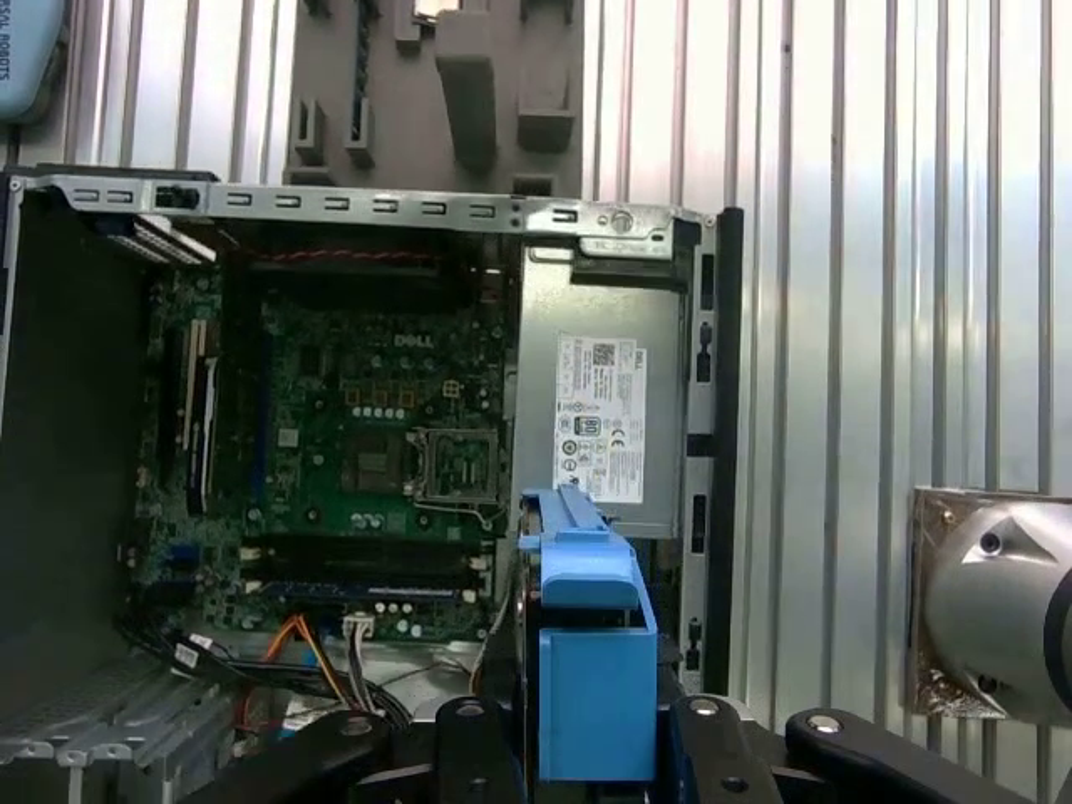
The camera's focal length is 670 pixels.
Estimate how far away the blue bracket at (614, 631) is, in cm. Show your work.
Physical size: about 2.1 cm
Opposite edges: (539, 638), (656, 628)
Apparent size = sqrt((656 - 539)^2 + (638 - 628)^2) = 117 px
Depth = focal length * physical size / apparent size = 670 * 2.1 / 117 = 12.0 cm
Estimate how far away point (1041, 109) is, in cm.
49.6
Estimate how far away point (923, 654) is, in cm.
46.6
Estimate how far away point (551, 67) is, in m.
0.478
